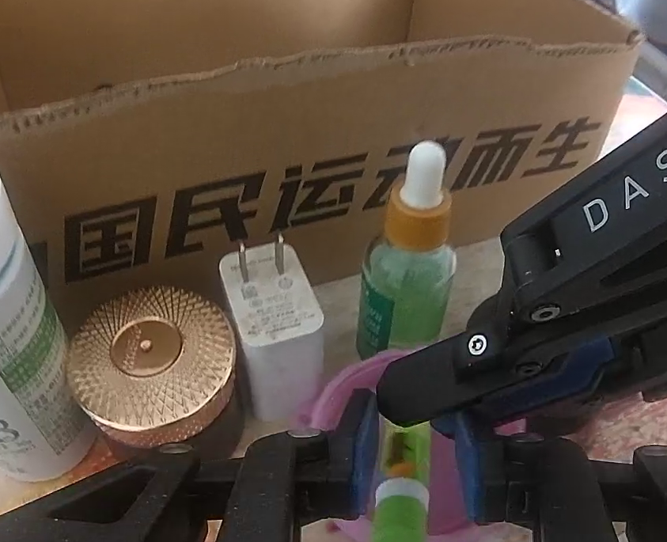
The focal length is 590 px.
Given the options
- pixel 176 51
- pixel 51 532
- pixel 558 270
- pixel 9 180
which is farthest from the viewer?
pixel 176 51

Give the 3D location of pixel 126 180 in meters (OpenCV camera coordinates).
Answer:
(-0.065, -0.027, 0.175)

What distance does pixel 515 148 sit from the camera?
0.230m

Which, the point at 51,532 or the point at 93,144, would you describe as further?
the point at 93,144

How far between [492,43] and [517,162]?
6.5 centimetres

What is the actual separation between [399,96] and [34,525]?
6.51 inches

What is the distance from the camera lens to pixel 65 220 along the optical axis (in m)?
0.175

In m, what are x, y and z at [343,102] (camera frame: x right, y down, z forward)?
(0.002, -0.054, 0.184)

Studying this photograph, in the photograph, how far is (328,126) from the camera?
190 millimetres

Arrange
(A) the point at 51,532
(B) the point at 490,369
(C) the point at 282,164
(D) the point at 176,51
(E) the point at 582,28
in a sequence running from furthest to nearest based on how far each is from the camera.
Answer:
(D) the point at 176,51
(E) the point at 582,28
(C) the point at 282,164
(B) the point at 490,369
(A) the point at 51,532

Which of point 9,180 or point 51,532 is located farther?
point 9,180

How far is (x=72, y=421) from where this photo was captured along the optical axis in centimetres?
17.7

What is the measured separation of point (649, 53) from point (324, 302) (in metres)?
0.430

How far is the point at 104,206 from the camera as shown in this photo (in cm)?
17.8

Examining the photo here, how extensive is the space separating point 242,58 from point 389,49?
8.80 inches

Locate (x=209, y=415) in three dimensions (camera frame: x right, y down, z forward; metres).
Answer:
(-0.037, 0.042, 0.168)

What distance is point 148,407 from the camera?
159 millimetres

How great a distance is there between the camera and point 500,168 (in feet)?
0.776

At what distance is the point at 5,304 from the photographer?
0.136 m

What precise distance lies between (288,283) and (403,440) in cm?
6.4

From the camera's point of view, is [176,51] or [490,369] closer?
[490,369]

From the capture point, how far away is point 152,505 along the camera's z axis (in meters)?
0.080

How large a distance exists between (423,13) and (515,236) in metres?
0.320
